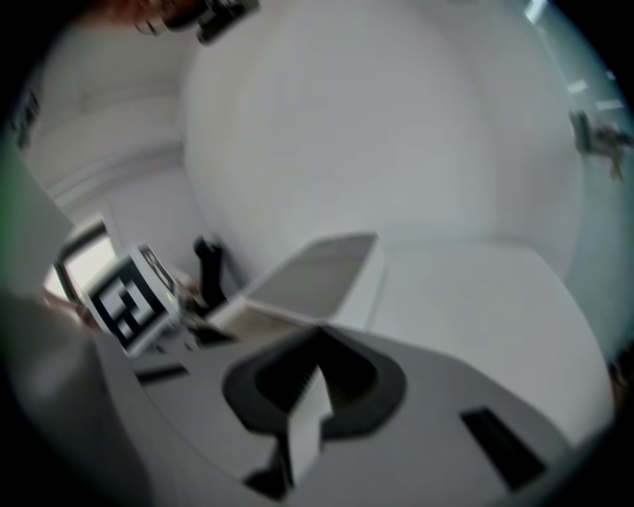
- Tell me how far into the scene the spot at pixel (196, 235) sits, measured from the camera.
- approx. 1455 mm
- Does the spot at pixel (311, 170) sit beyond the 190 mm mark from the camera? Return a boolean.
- true
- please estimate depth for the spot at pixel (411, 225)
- approx. 372 mm
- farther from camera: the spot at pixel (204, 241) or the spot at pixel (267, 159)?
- the spot at pixel (204, 241)
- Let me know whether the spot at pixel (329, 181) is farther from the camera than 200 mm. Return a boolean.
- true
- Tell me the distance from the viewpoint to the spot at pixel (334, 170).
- approx. 425 mm
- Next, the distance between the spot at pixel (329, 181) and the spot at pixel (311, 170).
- approx. 78 mm
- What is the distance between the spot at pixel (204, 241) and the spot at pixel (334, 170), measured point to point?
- approx. 1385 mm
